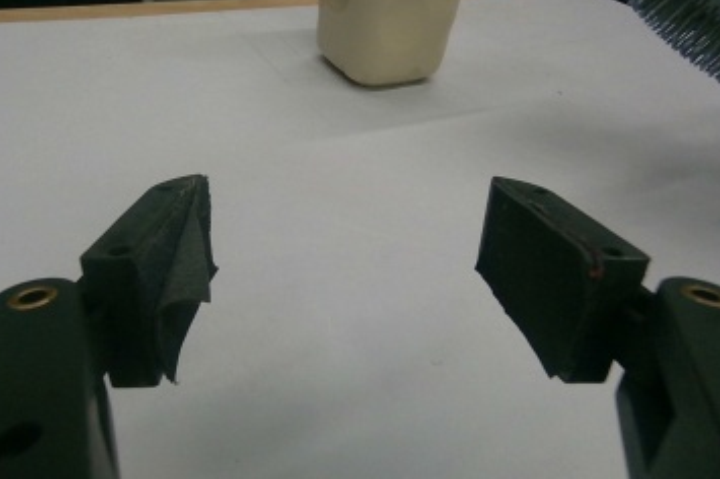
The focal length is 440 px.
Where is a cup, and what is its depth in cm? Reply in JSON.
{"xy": [388, 33], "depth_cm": 29.0}
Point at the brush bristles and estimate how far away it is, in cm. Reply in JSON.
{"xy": [700, 33], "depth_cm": 20.2}
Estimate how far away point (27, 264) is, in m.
0.18
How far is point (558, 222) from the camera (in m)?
0.08
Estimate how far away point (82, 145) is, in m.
0.24
